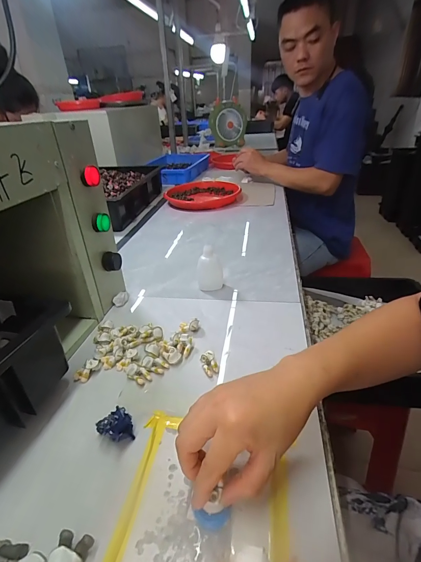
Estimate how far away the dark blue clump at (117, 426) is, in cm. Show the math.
Endpoints: (95, 424), (133, 424)
Actual span ≈ 3.8 cm
Apparent span = 133 − 95 = 38 px
Focal length ≈ 300 px
Depth = focal length × actual span / apparent span = 300 × 3.8 / 38 = 30.0 cm
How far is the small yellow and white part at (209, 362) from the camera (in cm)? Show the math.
Endpoints: (203, 352), (212, 377)
Actual span ≈ 3.2 cm
Apparent span = √((212 − 203)² + (377 − 352)²) = 27 px
Depth = focal length × actual span / apparent span = 300 × 3.2 / 27 = 35.6 cm
